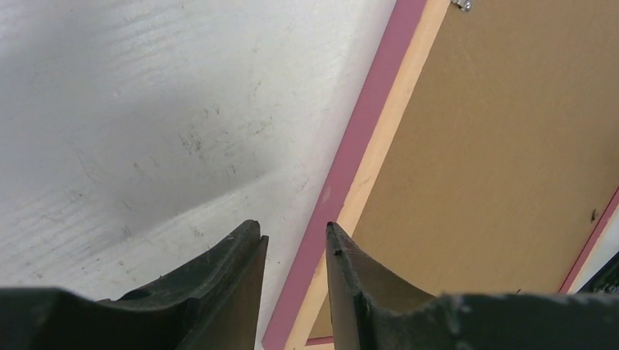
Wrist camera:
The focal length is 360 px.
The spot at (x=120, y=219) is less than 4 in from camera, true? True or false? false
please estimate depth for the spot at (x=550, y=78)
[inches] It's about 10.4 in away.
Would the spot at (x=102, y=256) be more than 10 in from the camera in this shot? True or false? false
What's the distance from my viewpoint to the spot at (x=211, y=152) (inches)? It's roughly 6.1 in from the lens.
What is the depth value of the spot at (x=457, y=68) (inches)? Its depth is about 8.1 in.
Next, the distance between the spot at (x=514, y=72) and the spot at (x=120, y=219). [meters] Approximately 0.249 m.
